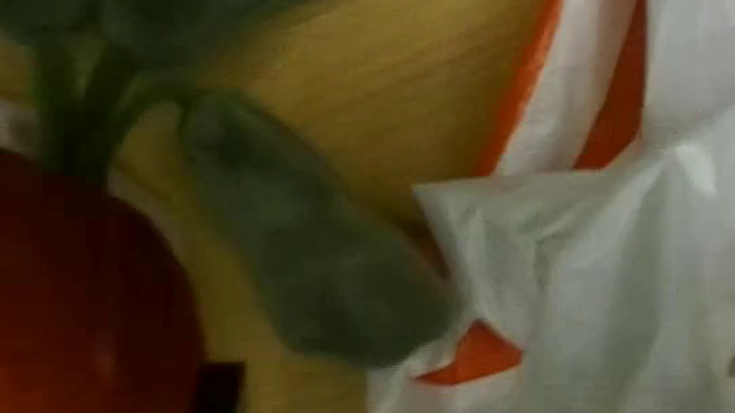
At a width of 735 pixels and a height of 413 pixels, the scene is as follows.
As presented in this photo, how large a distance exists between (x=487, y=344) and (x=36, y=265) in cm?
10.0

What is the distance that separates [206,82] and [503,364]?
11.2 centimetres

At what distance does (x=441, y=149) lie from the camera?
27.7 centimetres

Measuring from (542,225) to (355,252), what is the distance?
1.85 inches

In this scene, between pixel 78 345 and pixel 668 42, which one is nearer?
pixel 78 345

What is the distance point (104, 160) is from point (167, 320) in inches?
1.67

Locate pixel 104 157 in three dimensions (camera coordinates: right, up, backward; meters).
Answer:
(-0.059, 0.011, -0.222)

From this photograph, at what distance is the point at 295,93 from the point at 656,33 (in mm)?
96

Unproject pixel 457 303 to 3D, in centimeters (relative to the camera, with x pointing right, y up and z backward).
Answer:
(2.0, -2.2, -22.7)

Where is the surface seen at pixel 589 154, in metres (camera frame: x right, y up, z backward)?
(0.053, 0.012, -0.243)

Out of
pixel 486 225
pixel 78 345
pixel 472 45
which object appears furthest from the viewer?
pixel 472 45

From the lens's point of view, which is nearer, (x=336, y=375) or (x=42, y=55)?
(x=42, y=55)

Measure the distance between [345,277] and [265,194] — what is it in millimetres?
27

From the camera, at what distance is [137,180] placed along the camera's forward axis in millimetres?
272

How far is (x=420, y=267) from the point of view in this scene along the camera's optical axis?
0.229m

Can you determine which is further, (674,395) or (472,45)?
(472,45)

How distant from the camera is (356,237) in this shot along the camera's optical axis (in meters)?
0.231

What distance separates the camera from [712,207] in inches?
7.66

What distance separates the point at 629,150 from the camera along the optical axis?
0.234m

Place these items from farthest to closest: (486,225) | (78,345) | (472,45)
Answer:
(472,45) → (486,225) → (78,345)

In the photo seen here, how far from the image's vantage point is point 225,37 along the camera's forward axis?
0.249 metres

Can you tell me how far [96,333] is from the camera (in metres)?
0.185

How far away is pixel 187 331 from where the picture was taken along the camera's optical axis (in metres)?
0.213
